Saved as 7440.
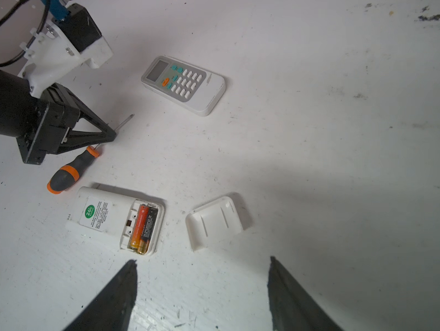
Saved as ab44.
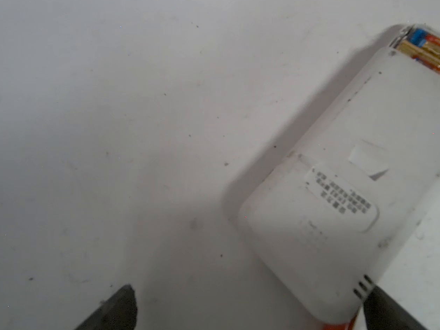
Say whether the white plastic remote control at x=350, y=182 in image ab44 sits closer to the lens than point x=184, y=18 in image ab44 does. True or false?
True
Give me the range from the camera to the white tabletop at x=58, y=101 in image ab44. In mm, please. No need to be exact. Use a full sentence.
The camera sees the white tabletop at x=58, y=101 in image ab44 at a depth of 129mm.
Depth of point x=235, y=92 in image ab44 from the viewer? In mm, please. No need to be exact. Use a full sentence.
The depth of point x=235, y=92 in image ab44 is 118mm.
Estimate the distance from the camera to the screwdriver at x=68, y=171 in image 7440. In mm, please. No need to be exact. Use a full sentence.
Along the camera's viewing axis, the screwdriver at x=68, y=171 in image 7440 is 241mm out.
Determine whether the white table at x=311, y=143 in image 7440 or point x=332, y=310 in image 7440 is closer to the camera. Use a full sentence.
Comparing the white table at x=311, y=143 in image 7440 with point x=332, y=310 in image 7440, the nearer to the camera is point x=332, y=310 in image 7440.
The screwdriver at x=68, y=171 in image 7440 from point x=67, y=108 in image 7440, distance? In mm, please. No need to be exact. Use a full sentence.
The Euclidean distance from the screwdriver at x=68, y=171 in image 7440 to point x=67, y=108 in image 7440 measures 106mm.
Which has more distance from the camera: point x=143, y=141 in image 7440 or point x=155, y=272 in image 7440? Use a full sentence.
Comparing point x=143, y=141 in image 7440 and point x=155, y=272 in image 7440, the more distant object is point x=143, y=141 in image 7440.
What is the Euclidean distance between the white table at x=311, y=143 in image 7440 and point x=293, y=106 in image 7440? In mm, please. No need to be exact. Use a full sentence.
distance from the white table at x=311, y=143 in image 7440 to point x=293, y=106 in image 7440 is roughly 47mm
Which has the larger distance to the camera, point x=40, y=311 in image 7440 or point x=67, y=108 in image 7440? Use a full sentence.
Depth comparison of point x=40, y=311 in image 7440 and point x=67, y=108 in image 7440: the farther is point x=40, y=311 in image 7440.
